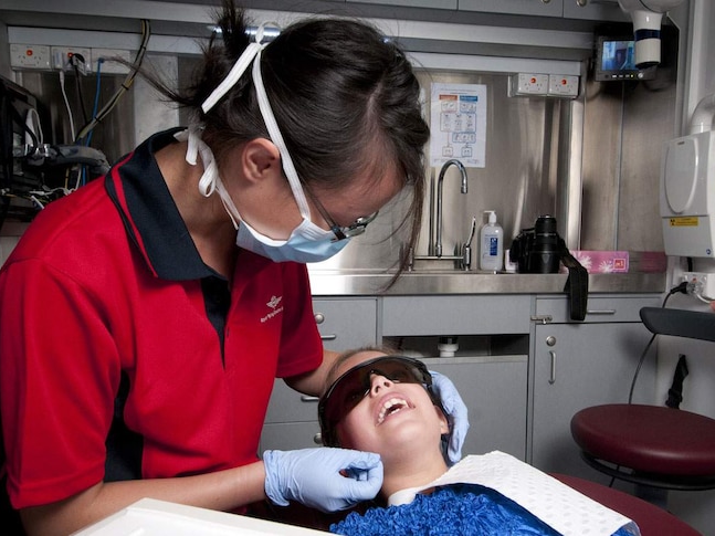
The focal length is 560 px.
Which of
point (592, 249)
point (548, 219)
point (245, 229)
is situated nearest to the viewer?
point (245, 229)

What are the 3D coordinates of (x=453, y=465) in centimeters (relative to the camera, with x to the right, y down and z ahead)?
(19, 39, 111)

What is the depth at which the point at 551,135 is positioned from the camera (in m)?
2.78

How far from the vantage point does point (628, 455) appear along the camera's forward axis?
149 cm

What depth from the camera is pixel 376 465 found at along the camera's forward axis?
97 centimetres

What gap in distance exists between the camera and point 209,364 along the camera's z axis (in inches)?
36.9

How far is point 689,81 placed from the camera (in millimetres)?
2157

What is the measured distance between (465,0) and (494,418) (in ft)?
5.51

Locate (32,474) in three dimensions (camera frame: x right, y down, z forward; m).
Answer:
(-0.42, 0.27, 0.75)

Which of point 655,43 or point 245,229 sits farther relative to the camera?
point 655,43

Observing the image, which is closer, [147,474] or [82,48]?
[147,474]

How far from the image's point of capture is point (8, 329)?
74 cm

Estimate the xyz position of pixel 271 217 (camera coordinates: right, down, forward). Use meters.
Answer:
(-0.13, -0.08, 0.89)

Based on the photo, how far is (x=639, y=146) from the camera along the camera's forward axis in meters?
2.55

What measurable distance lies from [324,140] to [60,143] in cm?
215

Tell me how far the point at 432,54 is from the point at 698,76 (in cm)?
113

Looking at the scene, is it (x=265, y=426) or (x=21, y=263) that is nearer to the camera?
(x=21, y=263)

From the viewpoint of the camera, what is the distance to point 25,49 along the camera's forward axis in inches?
94.9

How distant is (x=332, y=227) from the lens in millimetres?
915

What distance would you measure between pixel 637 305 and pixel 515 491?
5.40 ft

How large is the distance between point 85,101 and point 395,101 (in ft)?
7.00

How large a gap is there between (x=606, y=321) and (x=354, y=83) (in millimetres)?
1840

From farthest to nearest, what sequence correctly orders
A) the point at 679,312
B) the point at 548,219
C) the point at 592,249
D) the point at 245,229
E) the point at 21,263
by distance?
the point at 592,249 → the point at 548,219 → the point at 679,312 → the point at 245,229 → the point at 21,263
